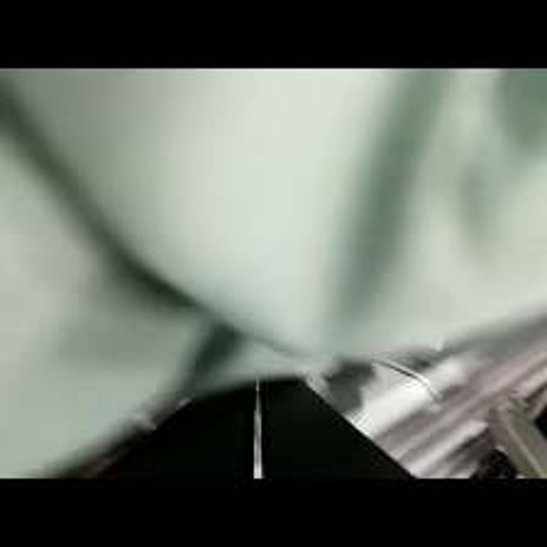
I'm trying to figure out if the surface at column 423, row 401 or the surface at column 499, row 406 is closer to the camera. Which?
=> The surface at column 423, row 401.
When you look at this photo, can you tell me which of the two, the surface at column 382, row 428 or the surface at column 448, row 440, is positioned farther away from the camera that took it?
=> The surface at column 448, row 440.
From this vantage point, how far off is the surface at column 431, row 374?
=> 13.7 inches.
